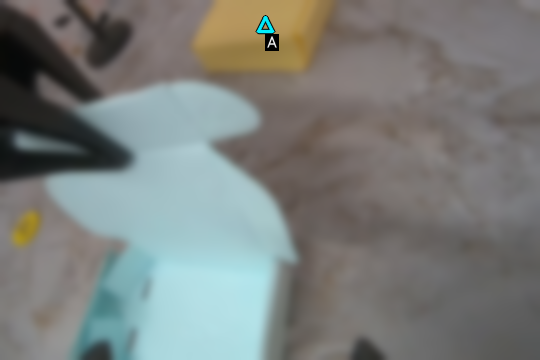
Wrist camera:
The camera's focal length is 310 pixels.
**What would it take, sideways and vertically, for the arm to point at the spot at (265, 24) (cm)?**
Slide 4.3 cm to the right and 7.3 cm up.

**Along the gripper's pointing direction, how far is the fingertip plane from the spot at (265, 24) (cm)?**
Roughly 32.4 cm ahead of the tips.

